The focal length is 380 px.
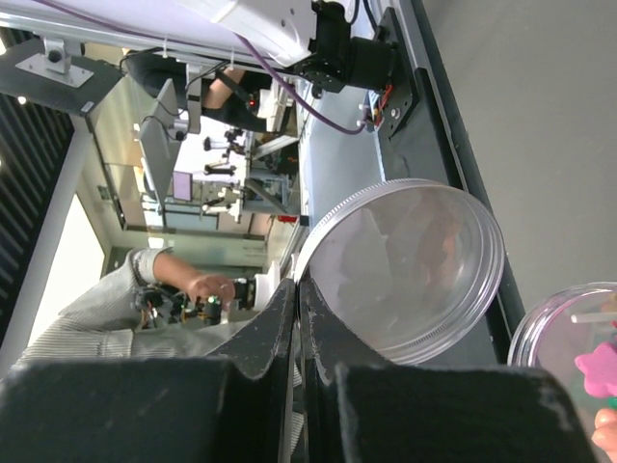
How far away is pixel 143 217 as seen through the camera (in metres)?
4.78

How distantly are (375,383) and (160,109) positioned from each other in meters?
1.02

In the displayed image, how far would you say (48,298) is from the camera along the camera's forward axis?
3.98m

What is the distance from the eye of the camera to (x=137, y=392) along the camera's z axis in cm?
3.2

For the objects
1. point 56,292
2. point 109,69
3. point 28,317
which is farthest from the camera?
point 56,292

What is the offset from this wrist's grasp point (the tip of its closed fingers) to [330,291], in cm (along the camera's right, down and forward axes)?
(1.3, 0.3, 0.8)

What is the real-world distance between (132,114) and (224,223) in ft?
5.49

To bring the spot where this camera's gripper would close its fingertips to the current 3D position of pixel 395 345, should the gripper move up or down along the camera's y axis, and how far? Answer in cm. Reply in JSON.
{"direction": "down", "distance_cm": 3.0}

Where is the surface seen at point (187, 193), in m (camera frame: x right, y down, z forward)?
(-1.206, -0.413, 3.766)

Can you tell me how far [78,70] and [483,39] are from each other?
85.6cm

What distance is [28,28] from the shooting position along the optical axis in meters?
0.73

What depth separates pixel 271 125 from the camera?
5.203ft

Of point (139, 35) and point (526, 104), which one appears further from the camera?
point (139, 35)

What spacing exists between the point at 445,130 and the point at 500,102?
0.298 feet

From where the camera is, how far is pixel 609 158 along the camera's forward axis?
0.22m

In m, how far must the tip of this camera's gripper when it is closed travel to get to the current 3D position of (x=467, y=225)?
0.07

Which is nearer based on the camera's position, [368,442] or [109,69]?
[368,442]

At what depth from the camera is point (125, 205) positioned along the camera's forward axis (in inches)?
185.03

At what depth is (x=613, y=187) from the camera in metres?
0.22

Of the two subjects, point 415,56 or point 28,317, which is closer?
point 415,56

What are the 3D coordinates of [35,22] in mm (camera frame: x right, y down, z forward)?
(-523, -406, 716)

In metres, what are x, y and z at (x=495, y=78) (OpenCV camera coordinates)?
(0.163, -0.136, 0.327)

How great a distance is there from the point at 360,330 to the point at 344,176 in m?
0.57

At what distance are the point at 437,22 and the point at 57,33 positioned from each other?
2.412ft

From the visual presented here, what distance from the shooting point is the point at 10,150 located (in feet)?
11.74

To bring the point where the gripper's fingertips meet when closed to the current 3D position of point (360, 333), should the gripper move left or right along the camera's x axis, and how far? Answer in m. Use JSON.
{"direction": "right", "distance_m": 0.026}

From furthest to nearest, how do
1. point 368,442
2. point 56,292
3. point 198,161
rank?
point 56,292, point 198,161, point 368,442
